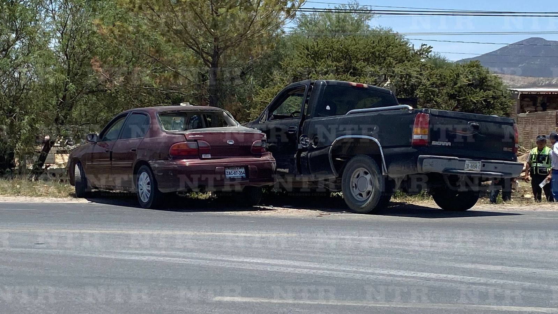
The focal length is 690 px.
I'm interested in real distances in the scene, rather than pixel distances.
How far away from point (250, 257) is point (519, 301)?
2.57 metres

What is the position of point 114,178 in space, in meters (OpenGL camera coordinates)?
(-2.79, -0.36, -11.66)

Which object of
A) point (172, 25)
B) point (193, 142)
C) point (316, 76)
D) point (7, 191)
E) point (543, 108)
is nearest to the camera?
point (193, 142)

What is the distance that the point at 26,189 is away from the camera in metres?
13.7

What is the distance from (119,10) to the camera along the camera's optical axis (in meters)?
20.0

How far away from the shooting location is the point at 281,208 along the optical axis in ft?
37.1

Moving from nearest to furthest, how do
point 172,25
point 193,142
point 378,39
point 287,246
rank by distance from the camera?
1. point 287,246
2. point 193,142
3. point 172,25
4. point 378,39

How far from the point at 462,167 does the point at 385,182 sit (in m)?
1.06

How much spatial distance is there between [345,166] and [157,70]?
37.4 feet

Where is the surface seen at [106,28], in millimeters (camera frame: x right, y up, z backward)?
(-4482, 3353, -17875)

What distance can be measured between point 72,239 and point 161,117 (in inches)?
157

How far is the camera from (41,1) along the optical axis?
1884cm

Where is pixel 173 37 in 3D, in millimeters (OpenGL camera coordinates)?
(-2777, 3169, -18172)

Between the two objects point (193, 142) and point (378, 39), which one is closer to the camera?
point (193, 142)

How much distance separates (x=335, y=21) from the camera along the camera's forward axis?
148 feet

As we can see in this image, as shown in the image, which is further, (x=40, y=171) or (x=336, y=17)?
(x=336, y=17)

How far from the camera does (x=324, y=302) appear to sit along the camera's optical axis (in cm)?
508

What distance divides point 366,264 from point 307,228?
7.46 ft

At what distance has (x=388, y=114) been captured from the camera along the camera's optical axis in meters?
9.45

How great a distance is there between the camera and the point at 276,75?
24.3 m

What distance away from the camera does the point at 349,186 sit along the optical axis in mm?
10242

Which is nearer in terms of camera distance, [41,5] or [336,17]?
[41,5]

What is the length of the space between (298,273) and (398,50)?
22.8m
